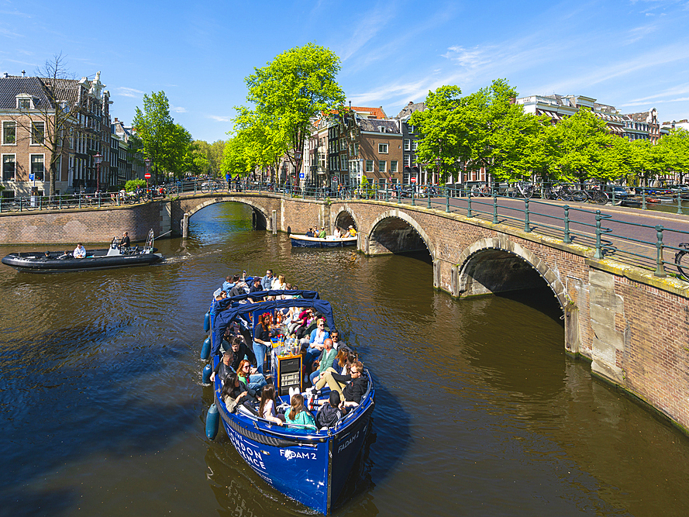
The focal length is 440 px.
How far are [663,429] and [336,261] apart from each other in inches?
902

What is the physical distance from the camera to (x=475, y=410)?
1132 cm

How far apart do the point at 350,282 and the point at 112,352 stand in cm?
1313

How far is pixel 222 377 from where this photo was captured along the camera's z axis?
32.7 feet

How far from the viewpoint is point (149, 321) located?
18240 mm

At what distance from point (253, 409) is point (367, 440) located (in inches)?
117

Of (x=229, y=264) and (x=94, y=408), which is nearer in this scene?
(x=94, y=408)

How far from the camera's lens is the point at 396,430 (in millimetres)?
10398

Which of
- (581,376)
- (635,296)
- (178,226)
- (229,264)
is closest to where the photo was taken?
(635,296)

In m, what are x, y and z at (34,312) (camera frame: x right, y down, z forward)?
(-13.41, 2.34, 19.18)

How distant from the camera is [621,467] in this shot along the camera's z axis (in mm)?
8965

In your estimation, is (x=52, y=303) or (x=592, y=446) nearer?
(x=592, y=446)

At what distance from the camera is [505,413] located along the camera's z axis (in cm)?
1116

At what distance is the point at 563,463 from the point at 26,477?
429 inches

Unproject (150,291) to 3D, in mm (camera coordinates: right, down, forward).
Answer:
(-9944, 1707, 22757)

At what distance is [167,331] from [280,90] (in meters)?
32.6

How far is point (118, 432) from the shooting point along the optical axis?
1039 cm

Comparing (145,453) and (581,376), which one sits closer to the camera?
(145,453)

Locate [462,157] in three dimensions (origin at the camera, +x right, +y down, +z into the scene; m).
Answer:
(10.89, -9.32, 40.99)

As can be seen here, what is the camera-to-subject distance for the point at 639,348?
10.8 metres

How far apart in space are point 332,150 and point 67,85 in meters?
33.8

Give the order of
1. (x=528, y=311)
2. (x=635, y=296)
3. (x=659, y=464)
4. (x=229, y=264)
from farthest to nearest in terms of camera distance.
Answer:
(x=229, y=264), (x=528, y=311), (x=635, y=296), (x=659, y=464)

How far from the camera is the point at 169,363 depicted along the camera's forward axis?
46.8 ft
